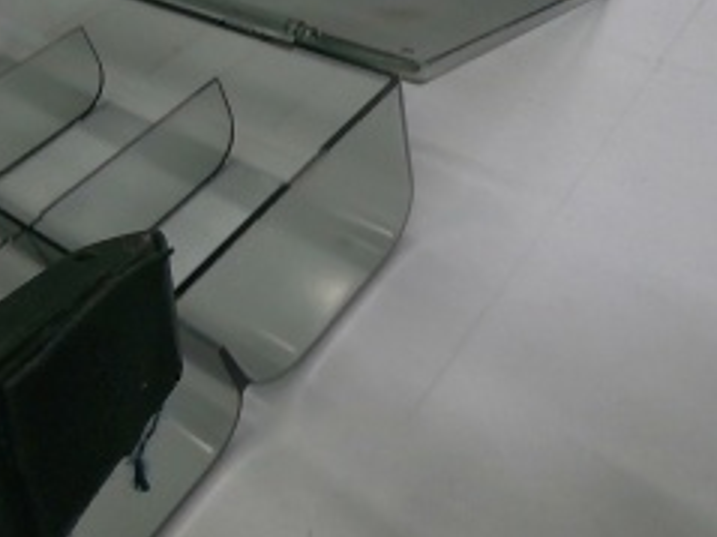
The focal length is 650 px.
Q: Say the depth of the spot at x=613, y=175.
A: 164 mm
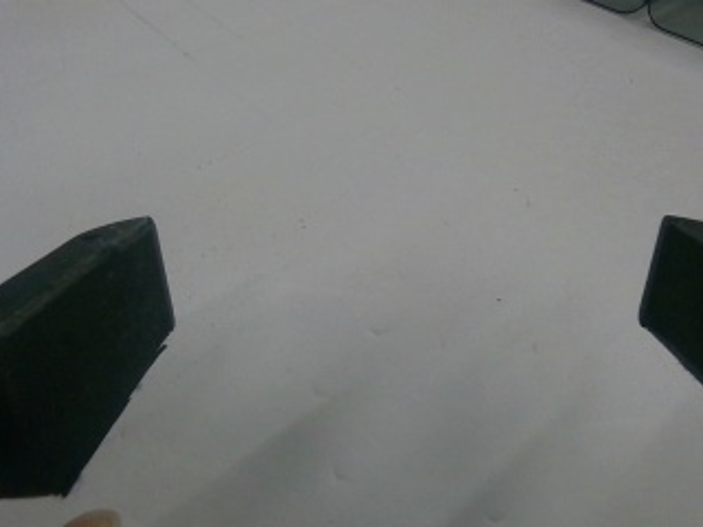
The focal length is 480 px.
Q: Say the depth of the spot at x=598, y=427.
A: 120 mm
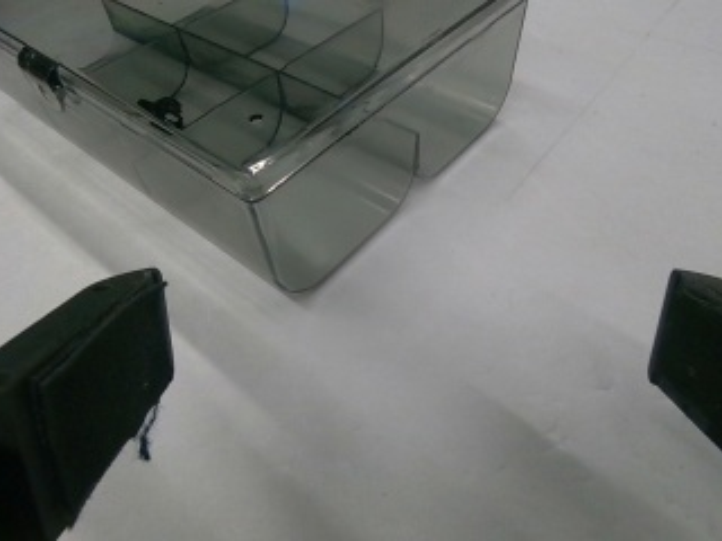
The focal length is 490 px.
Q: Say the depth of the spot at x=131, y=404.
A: 74 mm
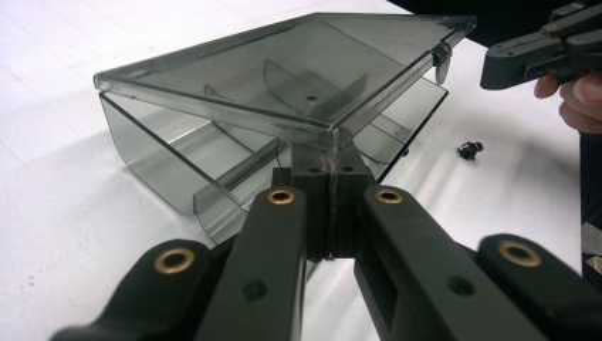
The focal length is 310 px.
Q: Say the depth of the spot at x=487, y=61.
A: 190 mm
